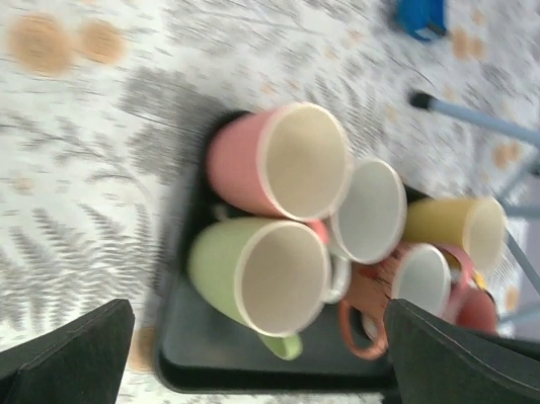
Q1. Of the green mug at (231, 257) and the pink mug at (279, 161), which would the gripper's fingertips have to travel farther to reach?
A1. pink mug

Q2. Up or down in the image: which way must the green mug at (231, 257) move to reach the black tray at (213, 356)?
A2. down

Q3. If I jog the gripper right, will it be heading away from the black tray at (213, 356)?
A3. yes

